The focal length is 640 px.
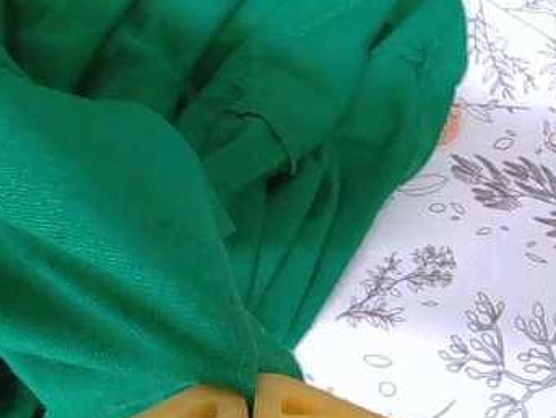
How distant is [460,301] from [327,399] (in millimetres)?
194

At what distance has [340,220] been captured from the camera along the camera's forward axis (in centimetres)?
25.6

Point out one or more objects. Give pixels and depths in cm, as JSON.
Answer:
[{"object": "t-shirt", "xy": [41, 21], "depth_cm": 25.0}]

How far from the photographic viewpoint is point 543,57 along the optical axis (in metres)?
0.29

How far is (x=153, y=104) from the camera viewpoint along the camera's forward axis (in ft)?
0.79

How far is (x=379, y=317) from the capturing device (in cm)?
26.3

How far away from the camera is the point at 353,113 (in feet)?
0.84

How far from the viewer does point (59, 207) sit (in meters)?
0.11

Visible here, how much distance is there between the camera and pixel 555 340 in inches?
10.47

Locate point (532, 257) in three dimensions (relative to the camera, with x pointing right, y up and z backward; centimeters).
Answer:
(10.6, -2.0, -27.2)

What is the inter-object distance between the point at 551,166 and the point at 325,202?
0.342ft

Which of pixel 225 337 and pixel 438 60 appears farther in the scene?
pixel 438 60

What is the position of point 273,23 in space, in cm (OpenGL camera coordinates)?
(-0.2, 7.7, -26.1)

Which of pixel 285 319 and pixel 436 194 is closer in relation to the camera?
pixel 285 319

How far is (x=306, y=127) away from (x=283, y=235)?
42mm

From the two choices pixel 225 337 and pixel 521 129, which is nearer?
pixel 225 337

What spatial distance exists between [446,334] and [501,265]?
0.122 ft

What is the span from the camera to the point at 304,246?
25.1cm
